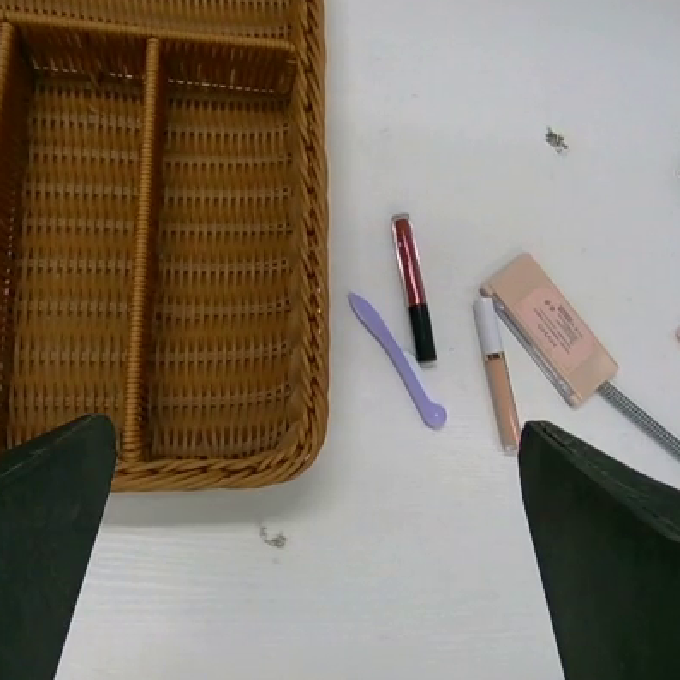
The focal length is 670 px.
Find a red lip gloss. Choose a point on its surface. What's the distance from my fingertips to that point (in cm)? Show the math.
Where the fingertips would meet: pixel (312, 431), depth ≈ 14.9 cm
Red lip gloss: pixel (403, 232), depth ≈ 45.9 cm
Forward = object depth − fingertip depth = 45.9 − 14.9 = 31.0 cm
Right of the fingertips ≈ 5.1 cm
Down from the fingertips ≈ -10.1 cm
Straight-line distance = √(forward² + right² + down²) = √(31.0² + 5.1² + (-10.1)²) = 33.0 cm
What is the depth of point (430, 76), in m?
0.49
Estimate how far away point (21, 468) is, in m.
0.11
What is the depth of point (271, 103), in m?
0.46
